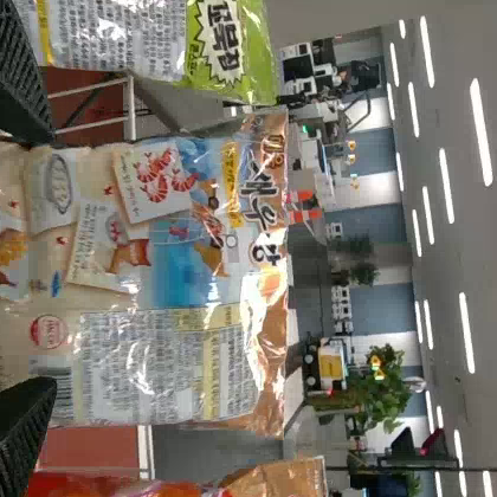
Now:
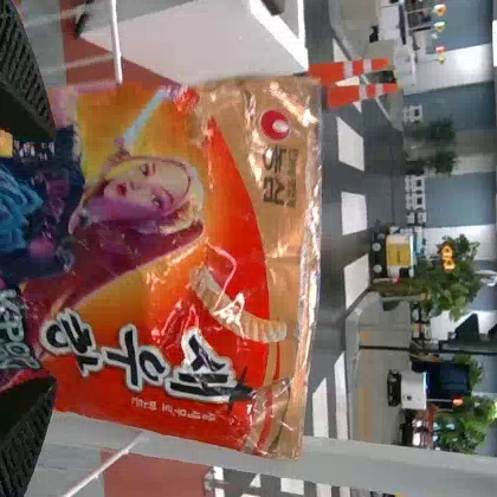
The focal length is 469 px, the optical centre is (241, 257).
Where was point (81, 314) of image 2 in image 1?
out of view
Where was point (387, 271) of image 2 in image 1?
[320, 383]
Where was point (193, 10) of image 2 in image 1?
hidden
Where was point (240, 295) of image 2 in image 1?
out of view
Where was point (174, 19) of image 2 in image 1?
hidden
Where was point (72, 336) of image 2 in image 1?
out of view
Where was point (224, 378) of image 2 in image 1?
out of view
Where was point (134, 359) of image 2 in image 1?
out of view
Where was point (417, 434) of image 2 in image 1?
out of view
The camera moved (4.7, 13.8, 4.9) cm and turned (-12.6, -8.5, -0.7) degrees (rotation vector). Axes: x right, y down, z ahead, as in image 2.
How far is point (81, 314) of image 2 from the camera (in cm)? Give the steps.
Same point in image 1: out of view, so can't triangulate
Depth ≈ 19.2 cm
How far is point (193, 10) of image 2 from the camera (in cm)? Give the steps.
Same point in image 1: hidden, so can't triangulate
Depth ≈ 153.6 cm
